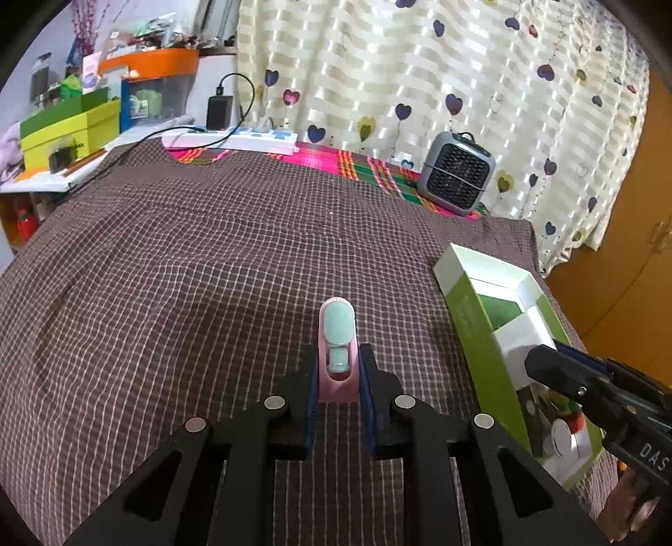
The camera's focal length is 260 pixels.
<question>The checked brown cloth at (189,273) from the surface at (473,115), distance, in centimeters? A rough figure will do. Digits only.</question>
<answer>78</answer>
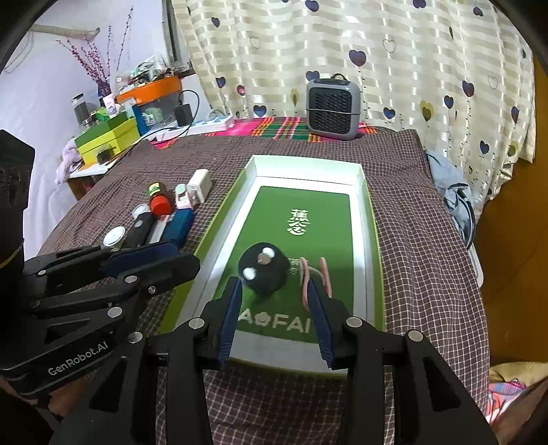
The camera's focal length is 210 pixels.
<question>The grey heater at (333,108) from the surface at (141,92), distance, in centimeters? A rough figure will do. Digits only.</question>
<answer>74</answer>
